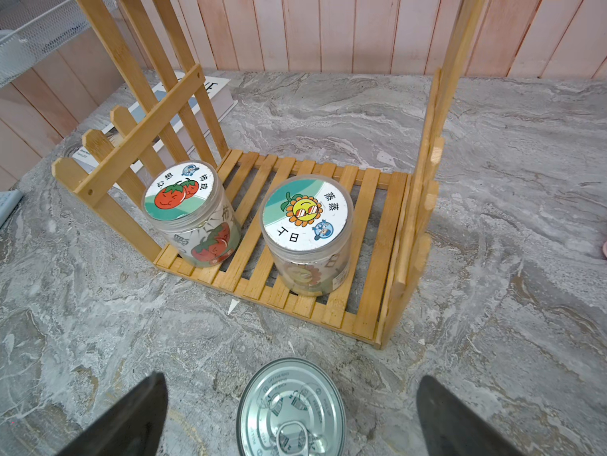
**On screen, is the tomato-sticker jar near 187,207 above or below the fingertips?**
In the 2D image, the tomato-sticker jar near 187,207 is above the fingertips.

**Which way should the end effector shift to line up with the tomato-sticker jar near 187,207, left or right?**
Easy: left.

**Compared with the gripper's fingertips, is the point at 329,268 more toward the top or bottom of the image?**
The point at 329,268 is nearer the top of the image than the gripper's fingertips.

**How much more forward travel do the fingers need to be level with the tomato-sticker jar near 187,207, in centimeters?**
18.3 cm ahead.

